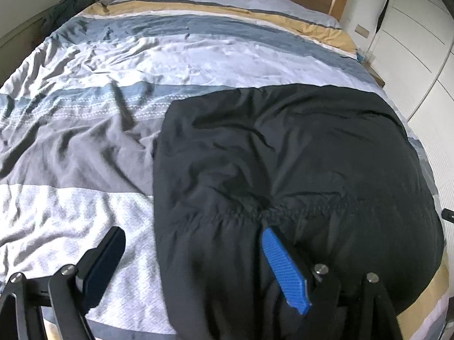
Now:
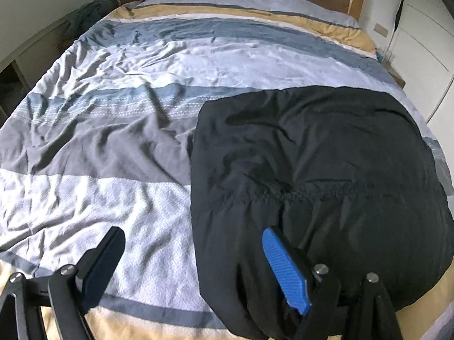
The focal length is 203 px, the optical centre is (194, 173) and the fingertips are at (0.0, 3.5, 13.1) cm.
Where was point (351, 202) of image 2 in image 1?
[340, 219]
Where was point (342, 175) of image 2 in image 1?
[328, 187]
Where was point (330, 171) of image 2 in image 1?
[314, 183]
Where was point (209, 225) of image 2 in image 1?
[172, 249]
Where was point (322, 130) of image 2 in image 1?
[304, 134]
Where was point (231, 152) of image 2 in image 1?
[198, 161]
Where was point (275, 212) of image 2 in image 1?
[250, 234]
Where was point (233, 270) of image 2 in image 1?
[201, 298]
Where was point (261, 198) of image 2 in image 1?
[233, 218]
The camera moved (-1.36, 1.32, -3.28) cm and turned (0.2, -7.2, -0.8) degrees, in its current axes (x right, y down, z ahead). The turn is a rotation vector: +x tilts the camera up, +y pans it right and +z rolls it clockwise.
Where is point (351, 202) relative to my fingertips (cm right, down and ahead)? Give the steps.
Match in image 1: (340, 219)
Lens distortion: too large to triangulate
Estimated depth ≈ 15.2 cm
Right of the camera ≈ 15.3 cm
Down from the camera ≈ 2.8 cm
Offset = (right, down, depth) − fingertips = (15.3, 2.8, 15.2) − (0.0, 3.5, 13.1) = (15.3, -0.7, 2.1) cm
Between the fingers? no
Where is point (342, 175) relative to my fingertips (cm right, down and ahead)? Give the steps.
Match in image 1: (328, 187)
Lens distortion: too large to triangulate
Estimated depth ≈ 16.8 cm
Right of the camera ≈ 15.2 cm
Down from the camera ≈ 0.1 cm
Offset = (right, down, depth) − fingertips = (15.2, 0.1, 16.8) − (0.0, 3.5, 13.1) = (15.2, -3.4, 3.7) cm
Between the fingers? no
